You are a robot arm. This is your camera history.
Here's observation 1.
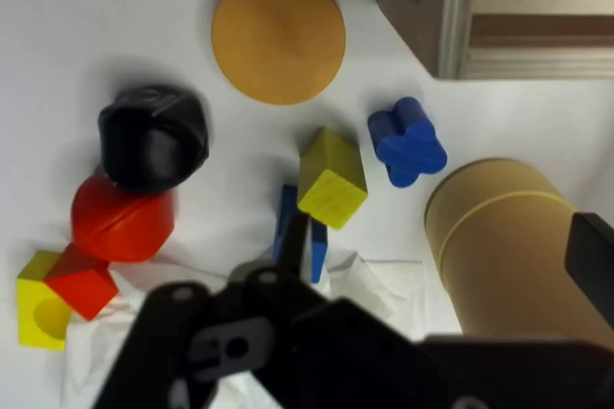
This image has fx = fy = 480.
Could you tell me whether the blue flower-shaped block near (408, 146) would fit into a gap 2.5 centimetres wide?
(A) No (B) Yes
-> (A) No
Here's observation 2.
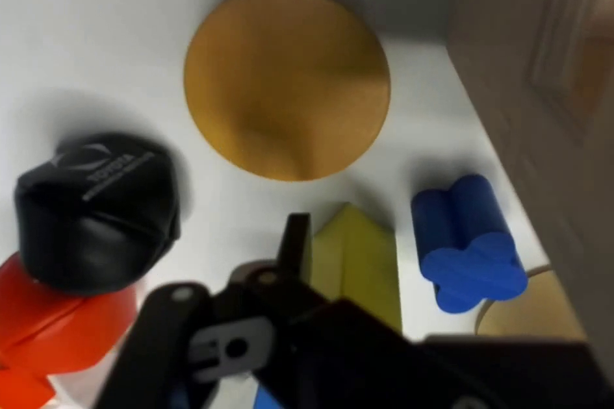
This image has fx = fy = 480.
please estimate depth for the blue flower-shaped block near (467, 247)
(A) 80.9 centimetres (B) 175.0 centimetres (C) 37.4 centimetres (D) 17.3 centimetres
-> (D) 17.3 centimetres
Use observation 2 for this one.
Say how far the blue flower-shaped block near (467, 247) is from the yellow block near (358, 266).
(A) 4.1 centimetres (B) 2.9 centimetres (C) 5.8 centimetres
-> (A) 4.1 centimetres
